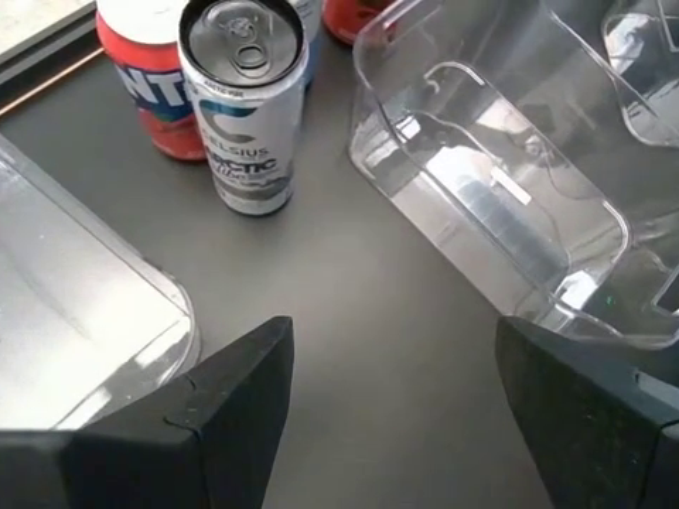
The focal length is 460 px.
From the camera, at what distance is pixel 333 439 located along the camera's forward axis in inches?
12.30

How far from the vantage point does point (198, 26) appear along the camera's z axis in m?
0.202

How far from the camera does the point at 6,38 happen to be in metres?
0.338

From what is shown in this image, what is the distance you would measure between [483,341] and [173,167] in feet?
0.877

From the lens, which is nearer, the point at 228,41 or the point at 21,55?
the point at 228,41

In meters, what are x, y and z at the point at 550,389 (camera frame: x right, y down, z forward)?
(0.038, 0.024, 0.081)

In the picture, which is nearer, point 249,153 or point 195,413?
point 195,413

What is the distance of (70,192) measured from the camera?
0.332 metres

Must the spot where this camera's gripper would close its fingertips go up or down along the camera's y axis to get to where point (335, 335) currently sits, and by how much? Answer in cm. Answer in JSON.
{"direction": "down", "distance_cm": 3.9}

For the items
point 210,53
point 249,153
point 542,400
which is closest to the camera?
point 542,400

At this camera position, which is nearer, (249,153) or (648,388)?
(648,388)

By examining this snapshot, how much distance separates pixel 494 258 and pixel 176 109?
10.00 inches

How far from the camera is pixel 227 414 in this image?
0.215 feet

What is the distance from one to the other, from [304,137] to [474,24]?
0.203 m

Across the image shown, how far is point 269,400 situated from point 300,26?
7.05 inches

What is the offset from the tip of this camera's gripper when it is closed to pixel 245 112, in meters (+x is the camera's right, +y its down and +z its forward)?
(-0.057, -0.085, 0.102)

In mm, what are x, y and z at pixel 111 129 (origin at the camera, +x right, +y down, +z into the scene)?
(-170, -93, 348)

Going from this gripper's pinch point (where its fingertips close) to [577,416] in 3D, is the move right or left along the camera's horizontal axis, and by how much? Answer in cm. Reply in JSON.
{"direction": "right", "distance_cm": 2.4}

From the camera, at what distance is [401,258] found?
0.352 meters

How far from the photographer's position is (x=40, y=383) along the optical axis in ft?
0.970

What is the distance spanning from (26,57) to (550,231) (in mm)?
420

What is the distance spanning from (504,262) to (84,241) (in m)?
0.312

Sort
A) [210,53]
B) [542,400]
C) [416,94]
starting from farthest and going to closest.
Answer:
[416,94] > [210,53] > [542,400]

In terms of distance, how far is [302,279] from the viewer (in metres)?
0.338

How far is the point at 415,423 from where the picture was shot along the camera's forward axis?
0.322m

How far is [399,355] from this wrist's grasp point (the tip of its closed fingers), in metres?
0.232

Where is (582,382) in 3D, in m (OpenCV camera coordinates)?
(0.039, 0.021, 0.072)
